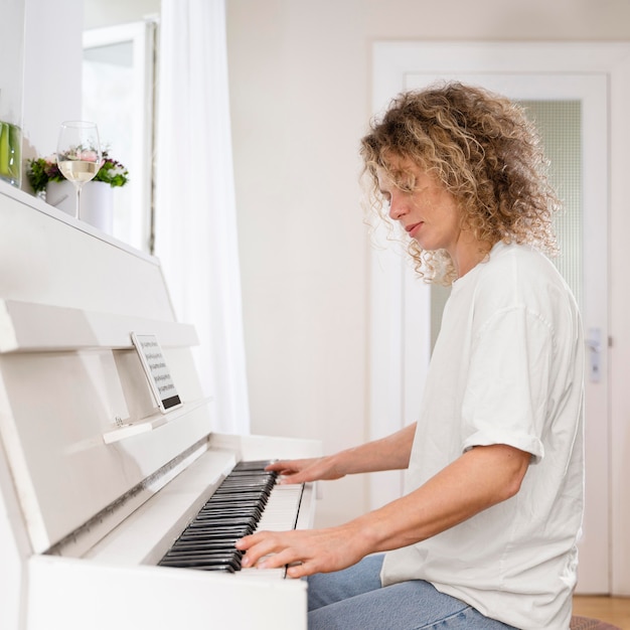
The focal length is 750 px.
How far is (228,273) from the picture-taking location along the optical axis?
2812 mm

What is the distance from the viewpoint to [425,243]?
1.39 m

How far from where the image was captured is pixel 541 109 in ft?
10.8

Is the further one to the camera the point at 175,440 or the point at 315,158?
the point at 315,158

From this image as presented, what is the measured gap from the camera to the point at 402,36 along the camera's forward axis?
327 cm

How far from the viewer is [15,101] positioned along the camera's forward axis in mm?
1736

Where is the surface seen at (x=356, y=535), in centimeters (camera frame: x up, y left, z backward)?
(-31, -6, -104)

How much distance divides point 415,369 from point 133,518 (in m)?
2.25

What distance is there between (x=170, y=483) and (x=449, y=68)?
248cm

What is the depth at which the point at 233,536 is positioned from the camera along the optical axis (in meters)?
1.13

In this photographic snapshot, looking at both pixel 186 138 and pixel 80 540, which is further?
pixel 186 138

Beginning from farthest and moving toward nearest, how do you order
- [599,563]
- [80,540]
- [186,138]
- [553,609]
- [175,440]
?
[599,563] > [186,138] > [175,440] > [553,609] > [80,540]

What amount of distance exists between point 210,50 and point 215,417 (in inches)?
53.9

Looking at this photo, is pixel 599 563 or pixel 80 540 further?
pixel 599 563

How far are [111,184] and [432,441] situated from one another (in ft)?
3.42

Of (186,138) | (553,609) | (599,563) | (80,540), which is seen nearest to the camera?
(80,540)

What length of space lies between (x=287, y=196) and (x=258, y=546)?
2394 millimetres

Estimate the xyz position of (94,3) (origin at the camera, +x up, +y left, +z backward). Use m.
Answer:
(1.33, 0.94, -3.17)

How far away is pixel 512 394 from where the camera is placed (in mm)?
1100

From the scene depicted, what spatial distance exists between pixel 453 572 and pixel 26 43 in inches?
64.1

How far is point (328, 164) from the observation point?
10.7 feet

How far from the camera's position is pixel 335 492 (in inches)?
127

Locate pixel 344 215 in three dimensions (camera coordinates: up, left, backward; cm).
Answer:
(43, -13, -325)
